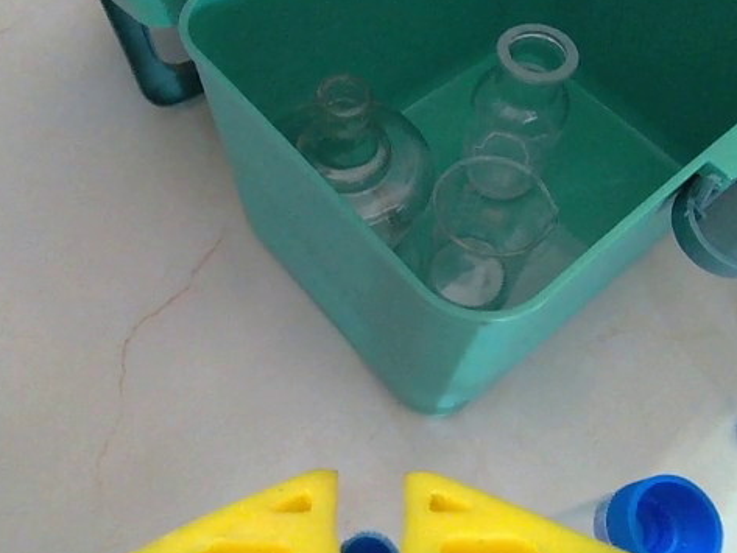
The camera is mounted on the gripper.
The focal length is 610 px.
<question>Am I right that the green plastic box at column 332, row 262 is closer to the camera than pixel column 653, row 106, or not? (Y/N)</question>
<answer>Y</answer>
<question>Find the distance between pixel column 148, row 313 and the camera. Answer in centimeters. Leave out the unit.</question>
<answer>28.8</answer>
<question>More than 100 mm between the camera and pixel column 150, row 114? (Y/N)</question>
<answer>Y</answer>
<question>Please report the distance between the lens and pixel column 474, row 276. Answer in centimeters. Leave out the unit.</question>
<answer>29.7</answer>
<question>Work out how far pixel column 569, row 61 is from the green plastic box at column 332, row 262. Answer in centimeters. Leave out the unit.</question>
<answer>13.5</answer>
